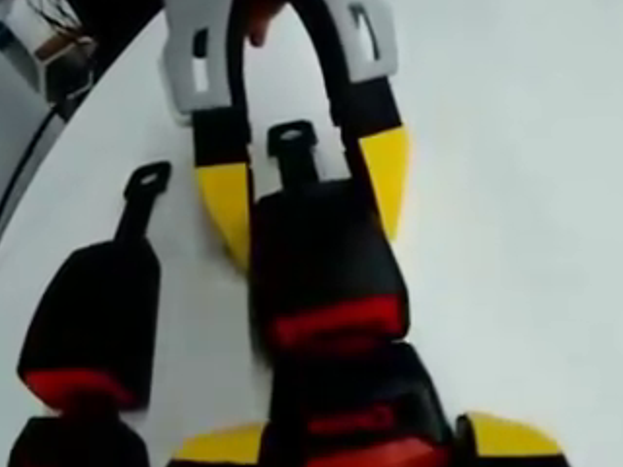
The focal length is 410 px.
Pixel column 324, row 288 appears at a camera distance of 5 inches.
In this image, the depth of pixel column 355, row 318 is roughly 5 inches.
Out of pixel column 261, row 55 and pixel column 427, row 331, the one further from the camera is pixel column 261, row 55.
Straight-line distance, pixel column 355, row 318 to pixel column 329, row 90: 4 inches.
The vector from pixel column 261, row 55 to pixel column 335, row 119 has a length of 9 inches.
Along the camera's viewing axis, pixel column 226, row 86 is 6 inches out.
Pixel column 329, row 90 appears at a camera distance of 6 inches.
